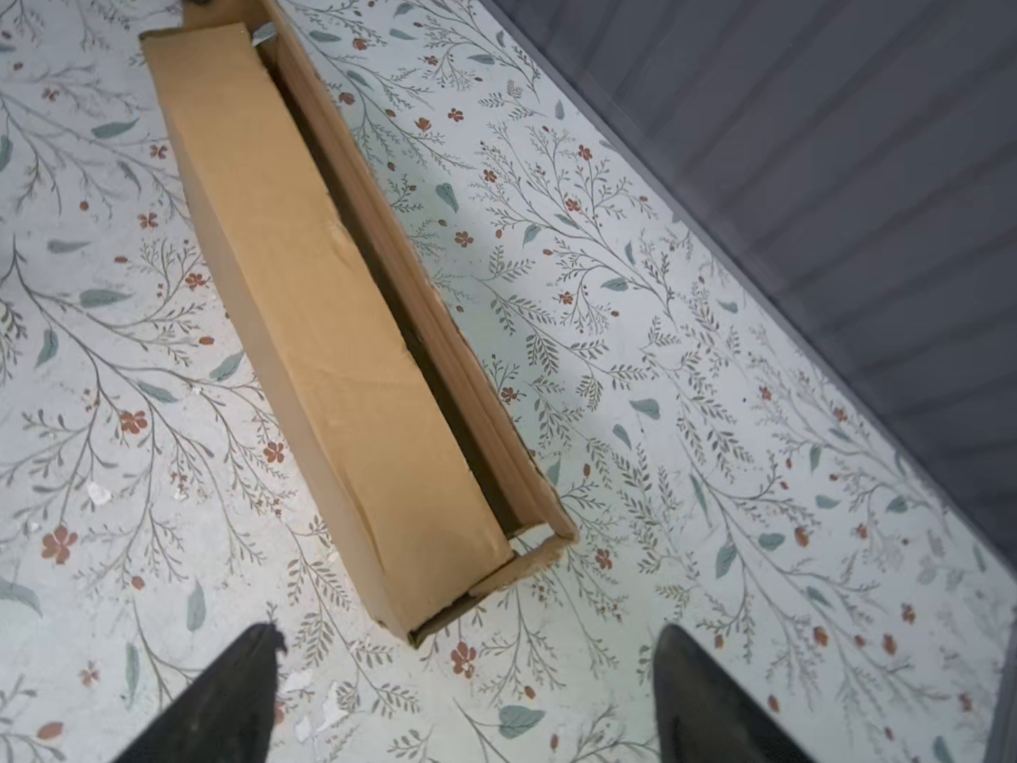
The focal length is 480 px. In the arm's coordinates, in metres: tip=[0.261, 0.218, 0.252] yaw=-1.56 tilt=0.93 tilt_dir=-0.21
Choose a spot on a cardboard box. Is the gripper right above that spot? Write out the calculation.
Cardboard box: pixel (427, 482)
Going straight down, the gripper lands at: (391, 634)
Gap right in the image ≈ 0.010 m
Gap up in the image ≈ 0.048 m
Image right, in the arm's axes = (cos(yaw), sin(yaw)) = (cos(-1.56), sin(-1.56)) = (0.011, -1.000)
Image up, in the arm's axes = (-sin(yaw), cos(yaw)) = (1.000, 0.011)
Move = gap right × image right + gap up × image up = 0.010 × (0.011, -1.000) + 0.048 × (1.000, 0.011) = (0.048, -0.009) m
Goal = tip + move = (0.261, 0.218) + (0.048, -0.009) = (0.309, 0.209) m
Distance to move = √(0.048² + (-0.009)²) = 0.049 m
Lined up (within 0.02 m)? 0.049 ≥ 0.02, so no
